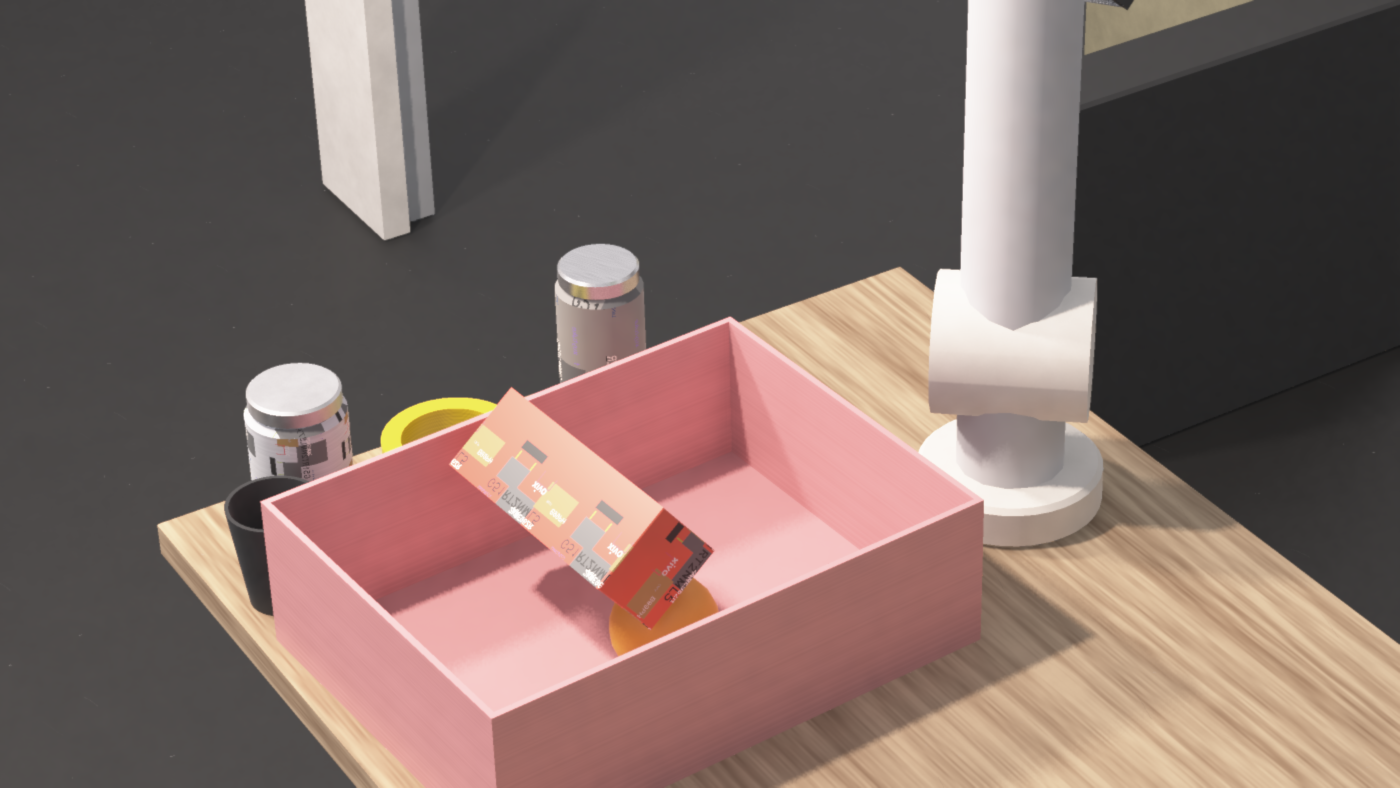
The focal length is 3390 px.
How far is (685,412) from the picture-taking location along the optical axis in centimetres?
255.0

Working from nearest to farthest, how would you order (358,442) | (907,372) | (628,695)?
(628,695), (907,372), (358,442)

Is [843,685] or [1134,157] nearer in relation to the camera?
[843,685]

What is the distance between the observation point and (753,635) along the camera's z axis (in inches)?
88.76

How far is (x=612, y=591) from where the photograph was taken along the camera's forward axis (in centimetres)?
226.5

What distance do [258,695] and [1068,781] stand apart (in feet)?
4.41

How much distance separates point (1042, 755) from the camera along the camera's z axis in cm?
228.8

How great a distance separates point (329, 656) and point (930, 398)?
470 mm

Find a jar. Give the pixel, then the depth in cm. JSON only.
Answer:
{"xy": [598, 309], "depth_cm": 255.9}

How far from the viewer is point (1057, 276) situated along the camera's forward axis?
2411mm

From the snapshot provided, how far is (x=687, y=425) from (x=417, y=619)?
10.62 inches

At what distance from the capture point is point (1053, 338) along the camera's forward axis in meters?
2.42

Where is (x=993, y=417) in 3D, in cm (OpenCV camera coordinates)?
(21.3, 1.7, 246.1)

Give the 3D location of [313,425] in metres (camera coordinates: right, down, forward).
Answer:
(-0.279, 0.023, 2.446)

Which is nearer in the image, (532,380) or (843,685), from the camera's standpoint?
(843,685)

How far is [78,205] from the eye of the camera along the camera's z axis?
167.69 inches

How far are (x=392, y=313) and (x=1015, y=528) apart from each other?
5.482 feet

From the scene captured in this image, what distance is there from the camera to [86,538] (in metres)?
3.65
